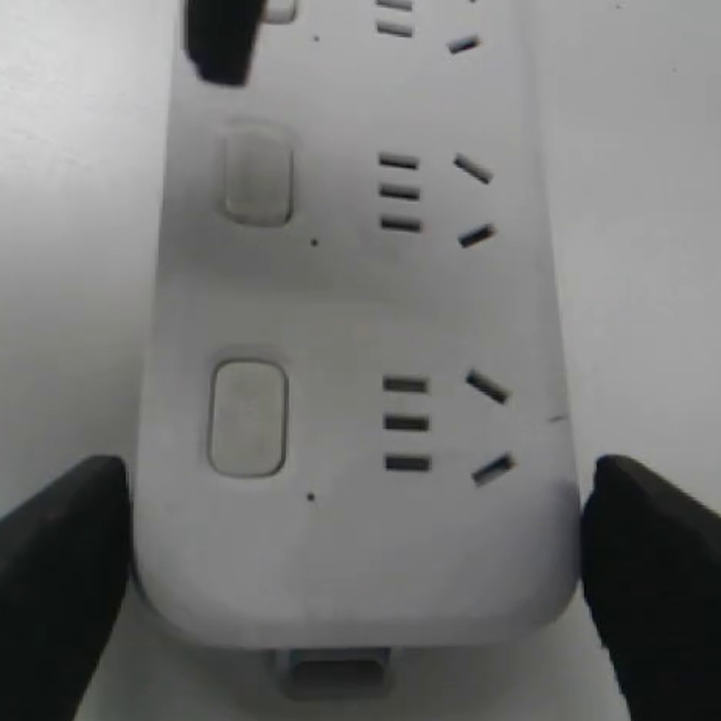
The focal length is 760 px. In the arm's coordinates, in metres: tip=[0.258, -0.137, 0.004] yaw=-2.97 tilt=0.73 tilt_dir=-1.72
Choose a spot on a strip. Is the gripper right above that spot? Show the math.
Strip: at (358, 311)
Where the gripper would land: (365, 542)
Offset right in the image ~ -0.003 m
Offset up in the image ~ 0.036 m
Image right, in the arm's axes = (cos(yaw), sin(yaw)) = (cos(-2.97), sin(-2.97)) = (-0.985, -0.171)
Image up, in the arm's axes = (-sin(yaw), cos(yaw)) = (0.171, -0.985)
Move = offset right * image right + offset up * image up = -0.003 * (-0.985, -0.171) + 0.036 * (0.171, -0.985) = (0.009, -0.035) m
Goal = tip + move = (0.258, -0.137) + (0.009, -0.035) = (0.267, -0.172) m
Distance to move = sqrt(0.009**2 + (-0.035)**2) = 0.036 m
Lined up (within 0.02 m)? 0.036 >= 0.02, so no
